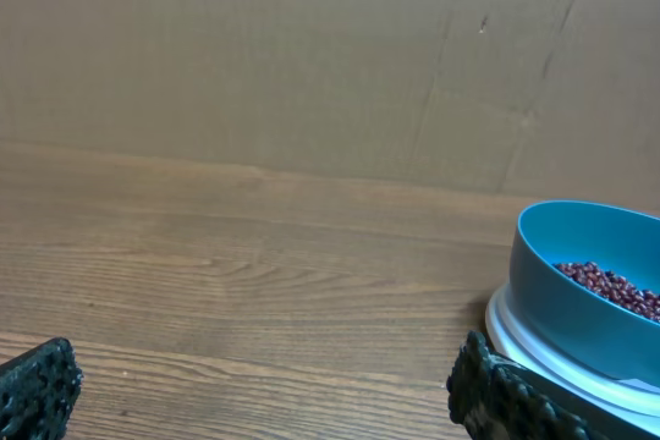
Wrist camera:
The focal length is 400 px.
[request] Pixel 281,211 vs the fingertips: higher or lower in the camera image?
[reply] Pixel 281,211 is higher in the camera image.
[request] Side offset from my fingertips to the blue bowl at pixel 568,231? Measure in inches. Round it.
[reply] Roughly 10in to the right.
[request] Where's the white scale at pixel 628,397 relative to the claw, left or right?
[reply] The white scale at pixel 628,397? right.
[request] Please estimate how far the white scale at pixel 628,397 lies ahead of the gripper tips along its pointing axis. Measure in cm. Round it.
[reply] That'd be 11cm.
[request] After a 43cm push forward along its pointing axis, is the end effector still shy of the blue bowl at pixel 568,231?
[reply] no
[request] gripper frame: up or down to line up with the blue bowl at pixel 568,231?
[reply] Move the gripper down.
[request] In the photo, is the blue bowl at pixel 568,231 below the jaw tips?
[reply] No.
